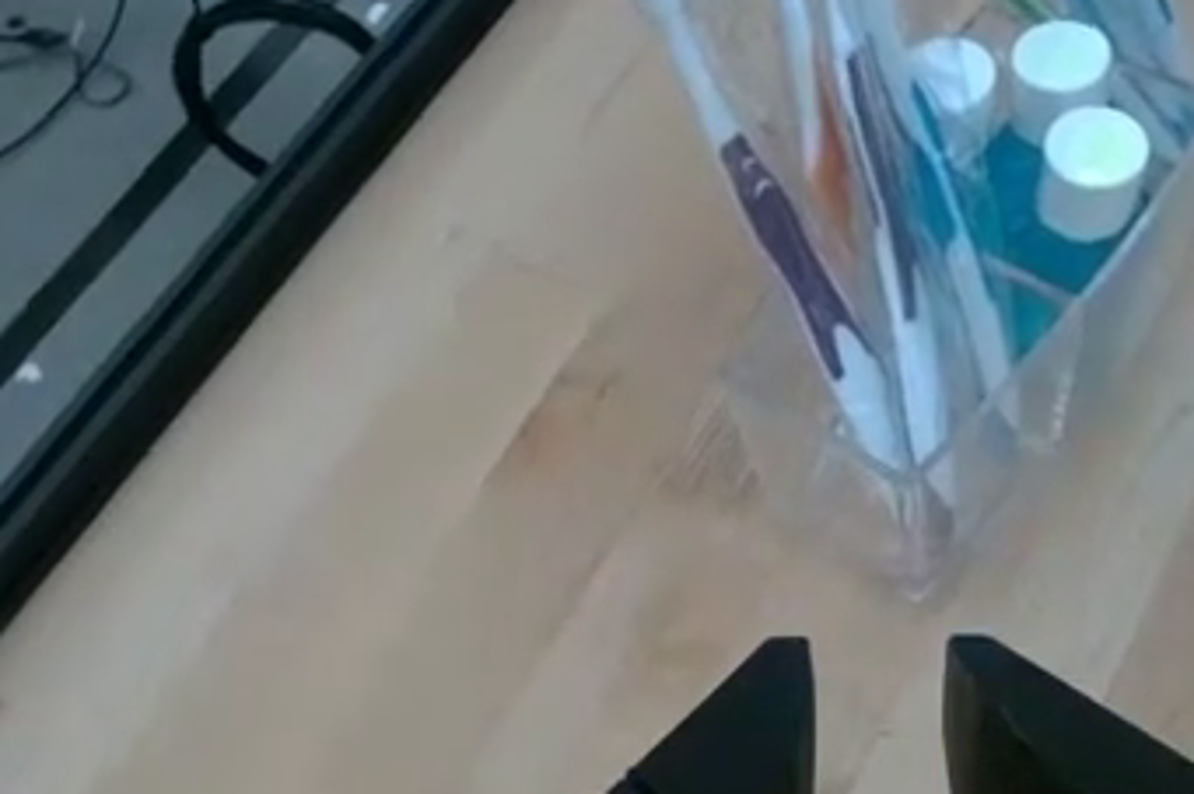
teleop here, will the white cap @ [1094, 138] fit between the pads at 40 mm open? yes
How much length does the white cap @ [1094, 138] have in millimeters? 28
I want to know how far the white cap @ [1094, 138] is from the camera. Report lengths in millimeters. 246
